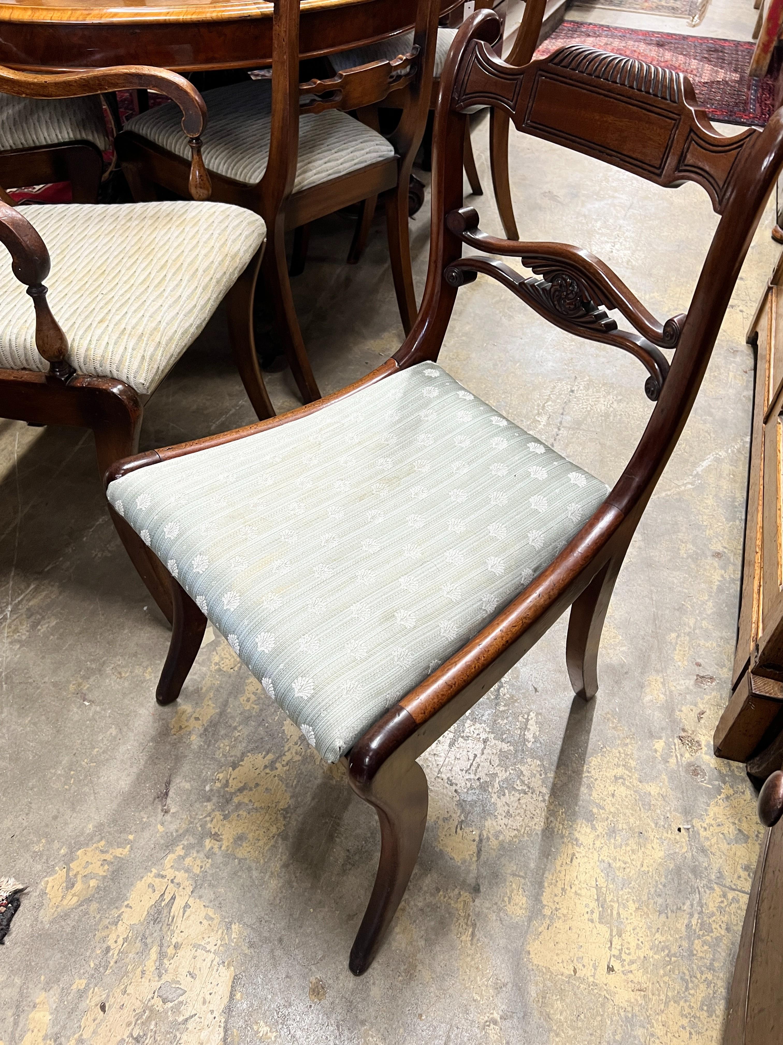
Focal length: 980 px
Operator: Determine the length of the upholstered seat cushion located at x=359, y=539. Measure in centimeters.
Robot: 47.5 centimeters
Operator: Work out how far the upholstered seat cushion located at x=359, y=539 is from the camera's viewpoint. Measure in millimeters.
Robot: 1076 millimeters
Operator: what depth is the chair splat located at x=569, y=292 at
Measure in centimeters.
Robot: 110.7 centimeters
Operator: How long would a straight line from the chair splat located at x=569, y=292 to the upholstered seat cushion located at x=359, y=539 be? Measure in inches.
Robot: 14.5 inches
